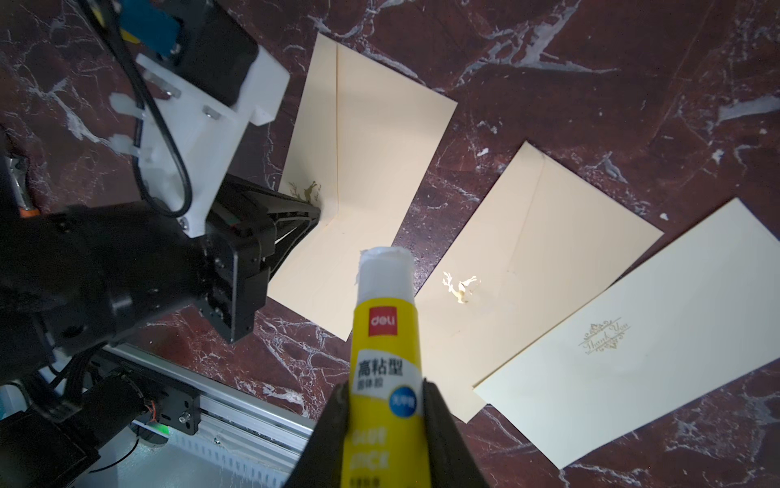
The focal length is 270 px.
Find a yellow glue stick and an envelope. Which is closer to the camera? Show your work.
Yellow glue stick: at (386, 443), depth ≈ 7.0 cm
Envelope: at (548, 241), depth ≈ 20.3 cm
Depths: 7.0 < 20.3
Closer: yellow glue stick
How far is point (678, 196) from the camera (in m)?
0.178
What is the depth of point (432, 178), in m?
0.210
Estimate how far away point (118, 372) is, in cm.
35.4
